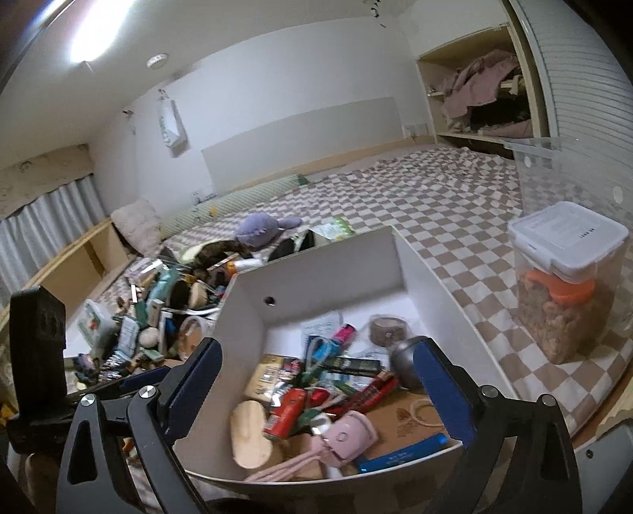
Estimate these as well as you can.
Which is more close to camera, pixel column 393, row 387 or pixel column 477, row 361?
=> Pixel column 477, row 361
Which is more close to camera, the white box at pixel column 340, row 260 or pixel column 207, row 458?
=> Pixel column 207, row 458
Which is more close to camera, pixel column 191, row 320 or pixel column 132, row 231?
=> Pixel column 191, row 320
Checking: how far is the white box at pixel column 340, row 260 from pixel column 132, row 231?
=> 1.256 m
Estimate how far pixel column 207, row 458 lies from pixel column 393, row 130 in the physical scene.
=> 1.558 m
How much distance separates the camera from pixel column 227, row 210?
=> 1.225 m
